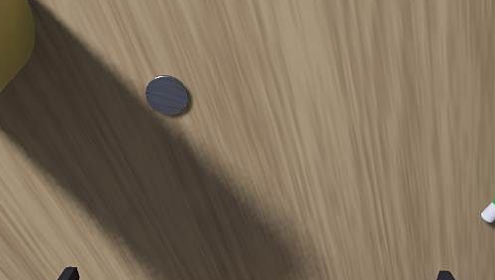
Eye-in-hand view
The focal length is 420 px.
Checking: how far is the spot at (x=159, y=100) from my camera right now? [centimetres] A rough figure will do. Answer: 21 cm
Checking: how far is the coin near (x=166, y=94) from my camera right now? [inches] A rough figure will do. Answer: 8 in
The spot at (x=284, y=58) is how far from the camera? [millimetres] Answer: 200 mm
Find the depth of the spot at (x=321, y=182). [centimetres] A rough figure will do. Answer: 23 cm
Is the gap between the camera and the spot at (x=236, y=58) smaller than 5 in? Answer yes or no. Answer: no
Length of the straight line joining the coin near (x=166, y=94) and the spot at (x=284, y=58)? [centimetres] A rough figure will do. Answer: 6 cm
